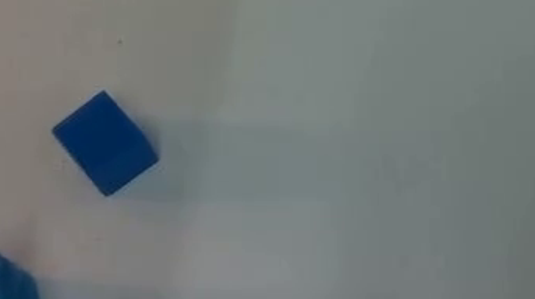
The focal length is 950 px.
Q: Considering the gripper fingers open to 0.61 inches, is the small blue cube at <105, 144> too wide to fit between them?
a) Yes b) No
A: a)
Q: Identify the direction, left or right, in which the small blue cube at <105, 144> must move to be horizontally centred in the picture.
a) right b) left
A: a)
